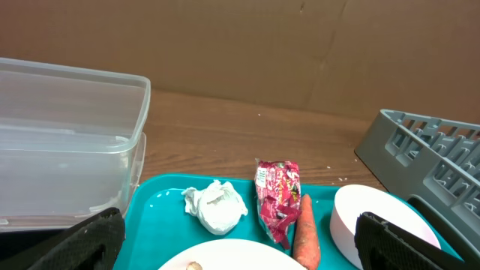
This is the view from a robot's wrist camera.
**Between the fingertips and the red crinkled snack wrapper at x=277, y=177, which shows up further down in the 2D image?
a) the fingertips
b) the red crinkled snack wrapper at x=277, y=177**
a

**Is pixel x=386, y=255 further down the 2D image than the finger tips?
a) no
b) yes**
b

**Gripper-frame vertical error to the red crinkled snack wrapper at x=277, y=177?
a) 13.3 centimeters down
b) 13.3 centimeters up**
a

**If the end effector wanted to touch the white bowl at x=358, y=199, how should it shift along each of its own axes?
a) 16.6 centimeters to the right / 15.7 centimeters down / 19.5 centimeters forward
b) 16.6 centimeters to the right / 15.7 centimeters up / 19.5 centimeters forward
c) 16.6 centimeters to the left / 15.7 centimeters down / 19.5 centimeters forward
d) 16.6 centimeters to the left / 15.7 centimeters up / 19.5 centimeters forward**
a

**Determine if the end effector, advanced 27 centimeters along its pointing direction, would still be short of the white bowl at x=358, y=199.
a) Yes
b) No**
b

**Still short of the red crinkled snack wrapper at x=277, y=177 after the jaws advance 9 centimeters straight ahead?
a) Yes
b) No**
a

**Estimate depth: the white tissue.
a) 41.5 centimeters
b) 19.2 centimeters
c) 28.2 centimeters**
c

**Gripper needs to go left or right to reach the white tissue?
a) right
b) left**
b

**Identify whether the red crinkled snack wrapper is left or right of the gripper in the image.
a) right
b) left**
a

